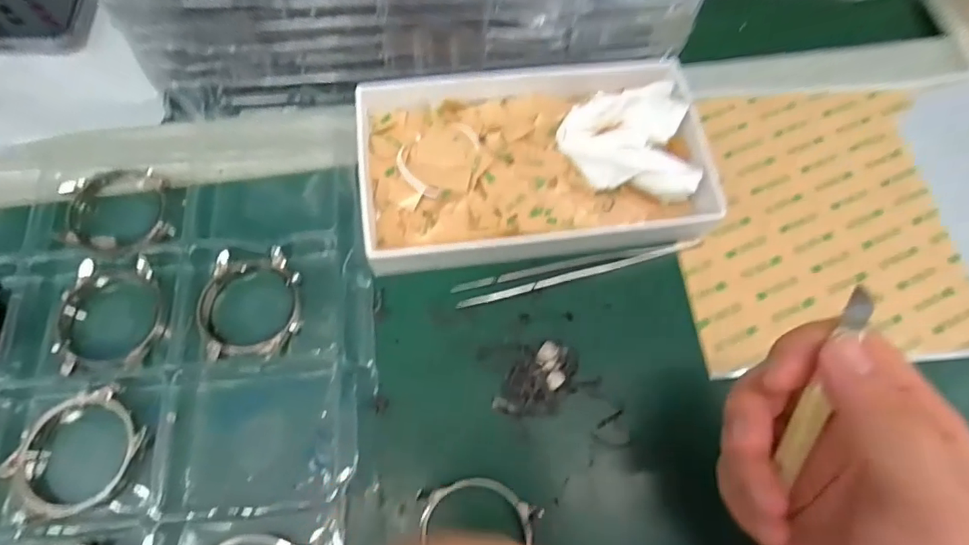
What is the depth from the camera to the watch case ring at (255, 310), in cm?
24.8
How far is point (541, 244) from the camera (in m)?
0.26
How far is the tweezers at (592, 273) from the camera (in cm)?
26.3
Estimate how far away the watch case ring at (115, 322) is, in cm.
24.2
